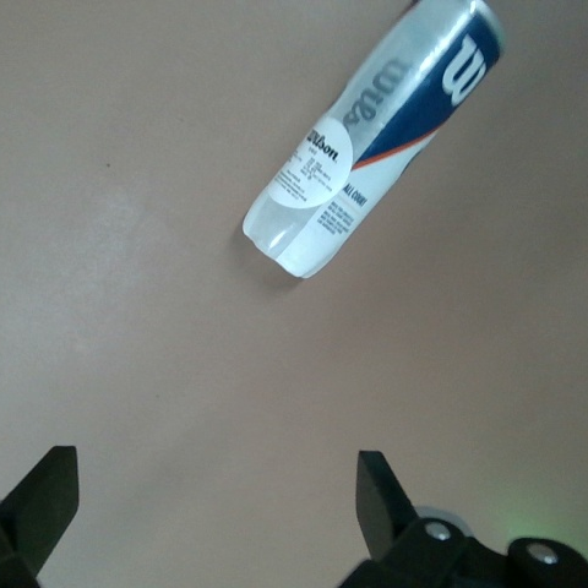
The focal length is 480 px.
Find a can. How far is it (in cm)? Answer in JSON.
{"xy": [437, 52], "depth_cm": 30.5}
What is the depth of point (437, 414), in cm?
46.8
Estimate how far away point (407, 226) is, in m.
0.41
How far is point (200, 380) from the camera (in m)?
0.45
